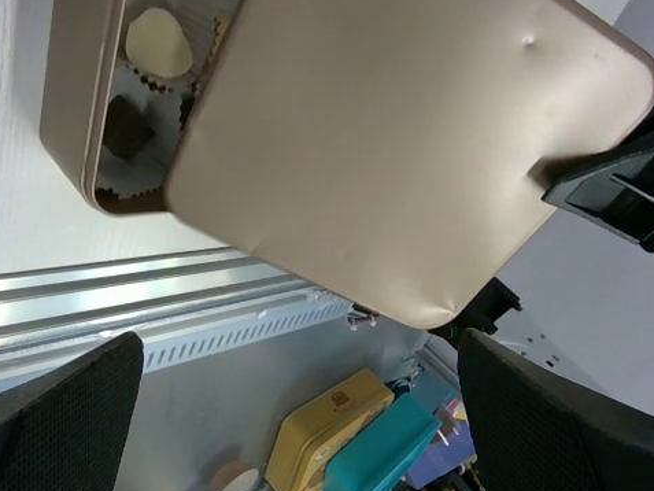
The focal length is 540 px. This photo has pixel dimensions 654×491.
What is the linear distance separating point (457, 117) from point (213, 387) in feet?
1.401

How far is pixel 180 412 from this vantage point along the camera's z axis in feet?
1.837

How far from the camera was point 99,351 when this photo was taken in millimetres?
117

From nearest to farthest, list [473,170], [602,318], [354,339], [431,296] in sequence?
[473,170]
[431,296]
[354,339]
[602,318]

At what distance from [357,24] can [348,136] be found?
0.051 m

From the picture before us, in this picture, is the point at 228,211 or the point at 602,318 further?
the point at 602,318

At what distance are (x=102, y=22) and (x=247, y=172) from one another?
0.295 ft

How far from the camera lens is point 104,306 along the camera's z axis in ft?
1.278

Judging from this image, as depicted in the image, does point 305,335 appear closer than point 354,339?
Yes

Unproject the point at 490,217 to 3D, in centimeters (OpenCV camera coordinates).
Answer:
(8.5, -1.5, 28.8)

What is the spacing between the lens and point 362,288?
30.8cm

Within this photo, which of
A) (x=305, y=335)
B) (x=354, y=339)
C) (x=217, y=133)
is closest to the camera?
(x=217, y=133)

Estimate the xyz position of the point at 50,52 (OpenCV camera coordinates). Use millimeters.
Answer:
(-135, -94, 255)

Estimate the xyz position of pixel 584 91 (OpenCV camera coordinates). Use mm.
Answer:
(118, -71, 253)

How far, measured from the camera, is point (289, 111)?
250 mm

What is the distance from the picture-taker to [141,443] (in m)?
0.546

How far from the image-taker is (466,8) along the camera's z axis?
22.9 cm

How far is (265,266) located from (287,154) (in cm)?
25.8

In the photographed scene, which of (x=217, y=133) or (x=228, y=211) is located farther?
(x=228, y=211)

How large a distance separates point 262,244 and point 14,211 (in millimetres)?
145

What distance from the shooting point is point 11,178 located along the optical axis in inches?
11.17

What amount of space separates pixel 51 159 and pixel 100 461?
22.9 cm

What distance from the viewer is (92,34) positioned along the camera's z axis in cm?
22.6
